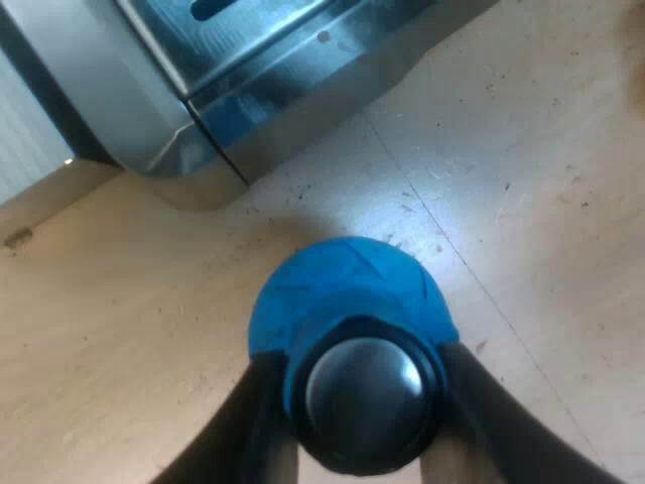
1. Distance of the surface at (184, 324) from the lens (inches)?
Its depth is about 8.0 in.
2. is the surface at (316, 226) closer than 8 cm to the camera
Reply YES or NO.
NO
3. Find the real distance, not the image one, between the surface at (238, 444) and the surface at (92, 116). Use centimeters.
Somewhere around 9.7 cm.
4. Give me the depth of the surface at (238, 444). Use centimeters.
That's 8.3 cm.
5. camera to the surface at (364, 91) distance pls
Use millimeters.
Its depth is about 179 mm.
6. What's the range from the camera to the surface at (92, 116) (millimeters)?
Approximately 146 mm.
